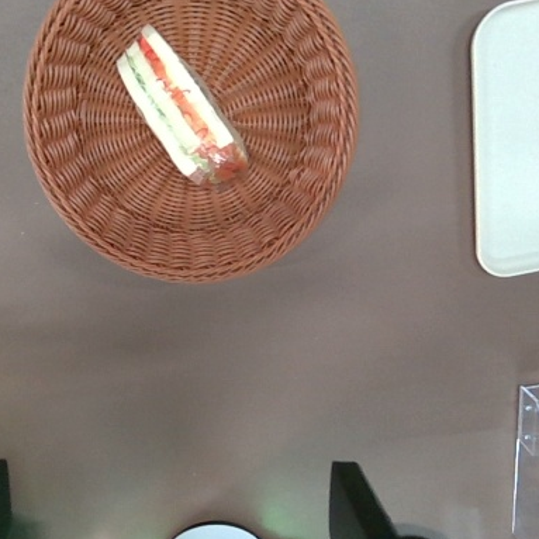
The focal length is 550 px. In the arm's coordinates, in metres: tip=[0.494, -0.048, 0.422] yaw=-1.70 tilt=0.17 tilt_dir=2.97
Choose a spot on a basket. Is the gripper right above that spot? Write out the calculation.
Basket: pixel (241, 16)
Going straight down, the gripper lands at: (202, 211)
Error right in the picture ≈ 0.037 m
Error up in the picture ≈ 0.176 m
Picture right, in the arm's axes = (cos(yaw), sin(yaw)) = (cos(-1.70), sin(-1.70)) = (-0.129, -0.992)
Picture up, in the arm's axes = (-sin(yaw), cos(yaw)) = (0.992, -0.129)
Move = error right * picture right + error up * picture up = 0.037 * (-0.129, -0.992) + 0.176 * (0.992, -0.129) = (0.170, -0.059) m
New position = tip + move = (0.494, -0.048) + (0.170, -0.059) = (0.664, -0.107) m
Distance to move = sqrt(0.170^2 + (-0.059)^2) = 0.180 m
Lined up (within 0.02 m)? 0.180 >= 0.02, so no
